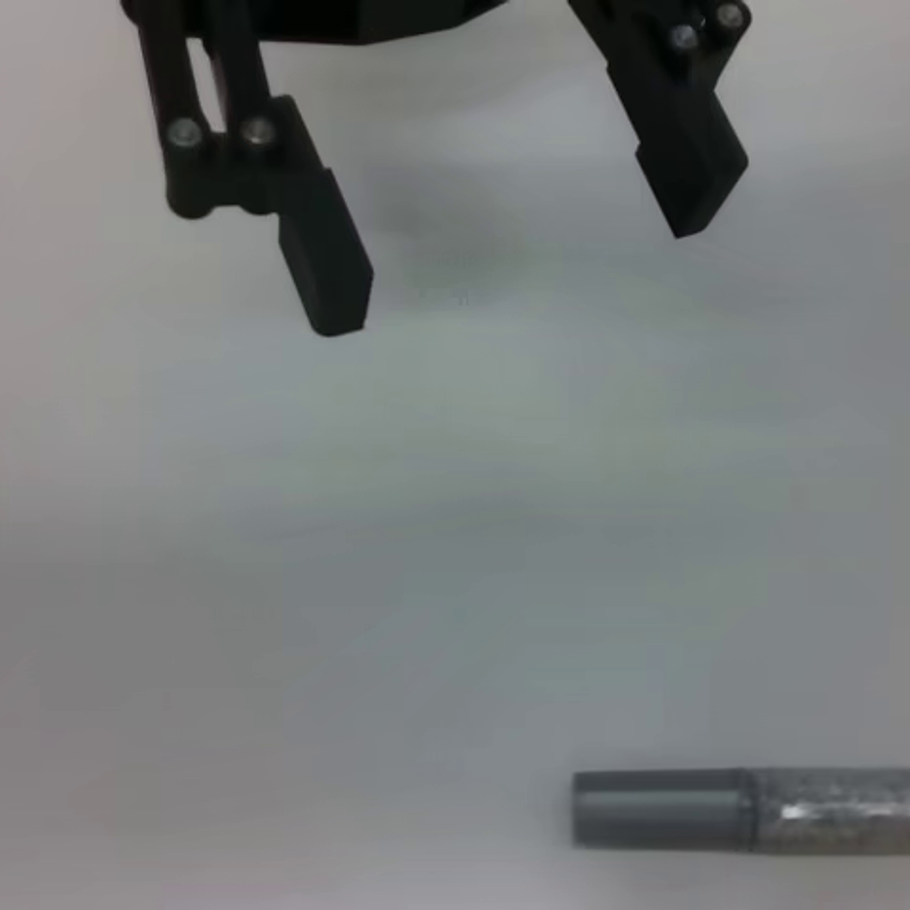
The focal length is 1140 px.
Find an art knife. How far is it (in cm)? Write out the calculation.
Location: (867, 810)
Edge pixels: (851, 768), (851, 853)
Span in the image = 853 - 768 = 85 px
Real span ≈ 1.5 cm
Distance = focal length × real span / span in the image = 1140 × 1.5 / 85 = 20.1 cm
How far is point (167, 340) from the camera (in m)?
0.27
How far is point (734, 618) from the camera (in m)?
0.23
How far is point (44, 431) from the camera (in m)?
0.26
